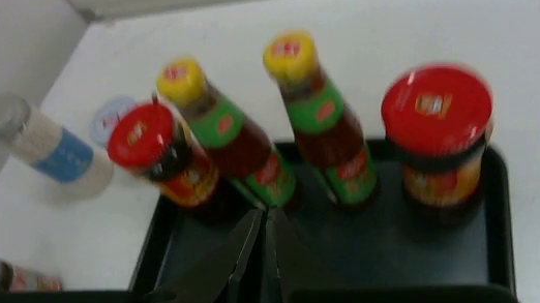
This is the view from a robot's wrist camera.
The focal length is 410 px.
Give your best guess for how wide the red-capped jar near 437,109 is.
A) 2.2 inches B) 1.4 inches
Answer: A
